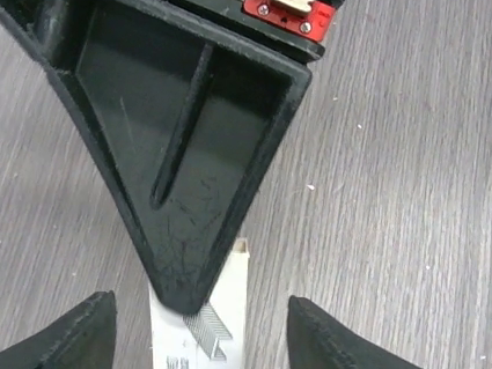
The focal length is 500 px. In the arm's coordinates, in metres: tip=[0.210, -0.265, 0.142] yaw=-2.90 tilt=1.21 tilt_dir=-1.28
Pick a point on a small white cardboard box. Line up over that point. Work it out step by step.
Small white cardboard box: at (199, 340)
Spot straight below the gripper: (200, 304)
Offset right in the picture ≈ -0.001 m
Offset up in the picture ≈ -0.010 m
Picture right, in the arm's axes = (cos(yaw), sin(yaw)) = (cos(-2.90), sin(-2.90)) = (-0.971, -0.239)
Picture up, in the arm's axes = (-sin(yaw), cos(yaw)) = (0.239, -0.971)
Move = offset right * picture right + offset up * picture up = -0.001 * (-0.971, -0.239) + (-0.010) * (0.239, -0.971) = (-0.001, 0.010) m
New position = tip + move = (0.210, -0.265) + (-0.001, 0.010) = (0.209, -0.255) m
Length of the move = sqrt((-0.001)^2 + 0.010^2) = 0.010 m
Lined up before the move (within 0.02 m)? 0.010 < 0.02, so yes
